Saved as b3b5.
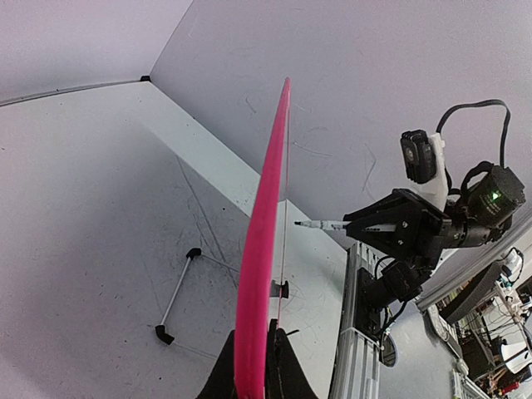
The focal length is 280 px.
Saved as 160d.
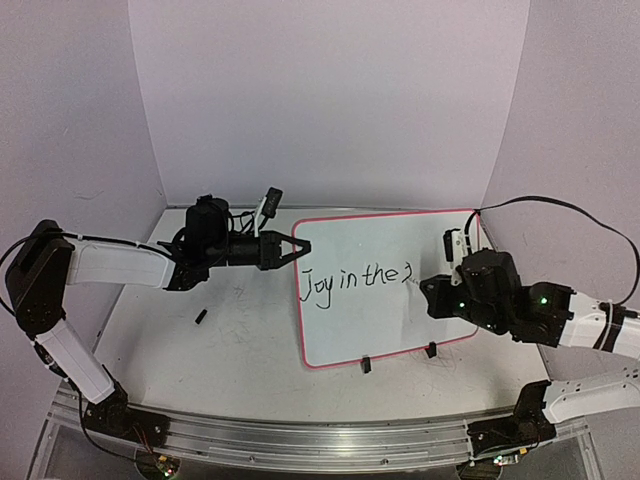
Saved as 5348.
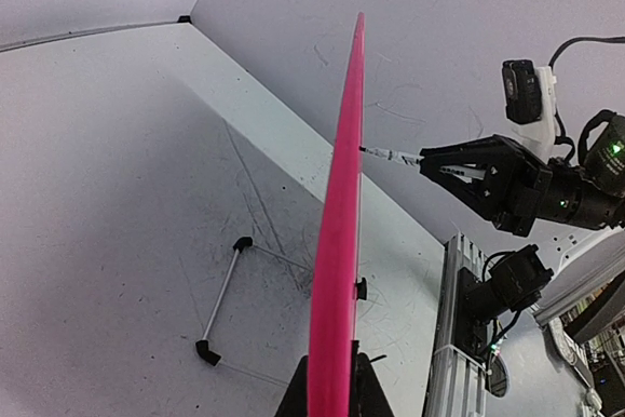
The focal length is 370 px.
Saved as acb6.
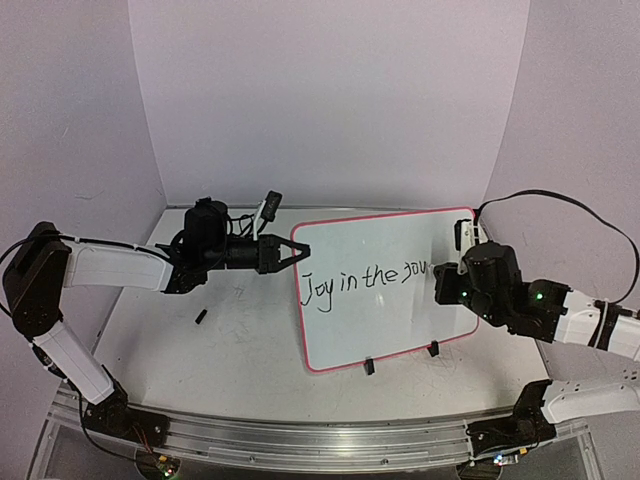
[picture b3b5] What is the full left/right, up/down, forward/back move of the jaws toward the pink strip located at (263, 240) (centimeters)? Right by 0.1 centimeters, up by 5.1 centimeters and back by 1.1 centimeters.
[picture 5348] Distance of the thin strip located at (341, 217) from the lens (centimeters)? 6.5 centimeters.
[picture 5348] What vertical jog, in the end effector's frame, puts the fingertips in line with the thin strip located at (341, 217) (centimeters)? Up by 5.3 centimeters.
